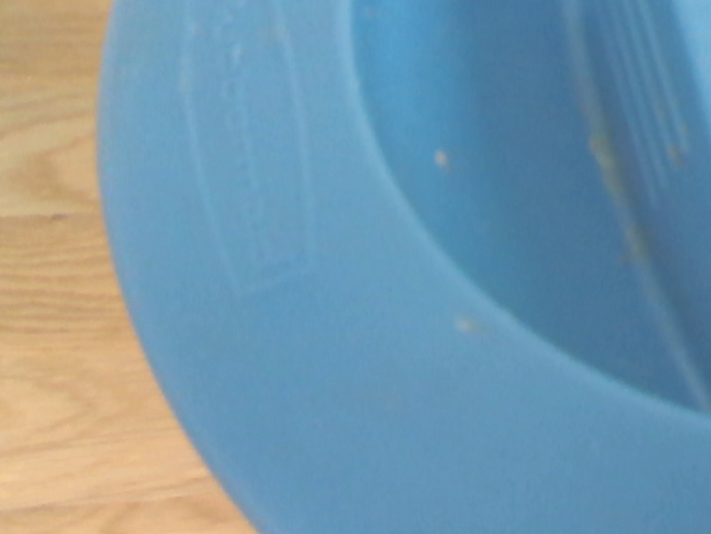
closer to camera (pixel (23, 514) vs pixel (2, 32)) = Pixel (23, 514)
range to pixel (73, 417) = 39.7cm
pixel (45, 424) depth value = 39.7cm
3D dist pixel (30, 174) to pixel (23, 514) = 12.4cm
